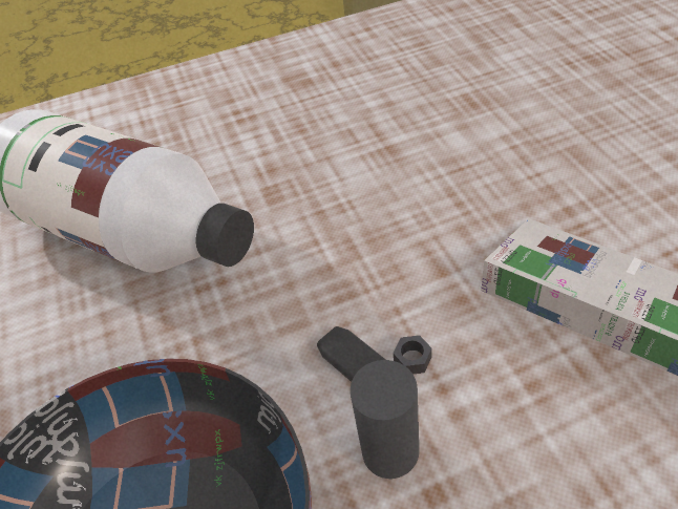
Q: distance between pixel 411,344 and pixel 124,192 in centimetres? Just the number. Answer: 16
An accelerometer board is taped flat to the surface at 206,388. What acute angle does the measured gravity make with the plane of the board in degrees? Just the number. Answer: 22
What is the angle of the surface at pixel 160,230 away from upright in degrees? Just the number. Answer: 26
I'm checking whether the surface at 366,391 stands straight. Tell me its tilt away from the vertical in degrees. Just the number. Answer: 90
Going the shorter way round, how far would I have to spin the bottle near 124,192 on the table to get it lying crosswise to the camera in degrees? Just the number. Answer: 29
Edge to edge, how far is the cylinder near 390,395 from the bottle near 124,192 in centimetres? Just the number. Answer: 11
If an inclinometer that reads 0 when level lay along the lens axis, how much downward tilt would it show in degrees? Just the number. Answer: 48
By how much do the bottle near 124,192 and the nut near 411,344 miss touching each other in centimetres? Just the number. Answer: 9
